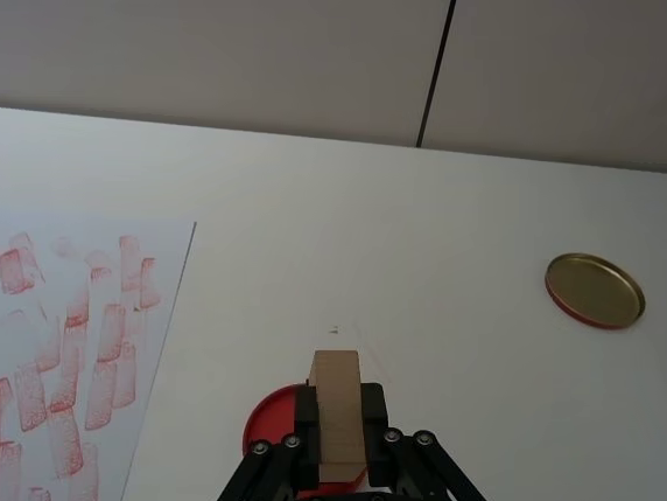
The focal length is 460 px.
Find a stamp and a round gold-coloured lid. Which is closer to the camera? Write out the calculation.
Stamp: at (337, 412), depth ≈ 16.0 cm
Round gold-coloured lid: at (594, 290), depth ≈ 32.2 cm
Depths: 16.0 < 32.2
Closer to the camera: stamp
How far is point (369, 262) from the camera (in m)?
0.326
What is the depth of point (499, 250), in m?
0.343
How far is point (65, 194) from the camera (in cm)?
34.4
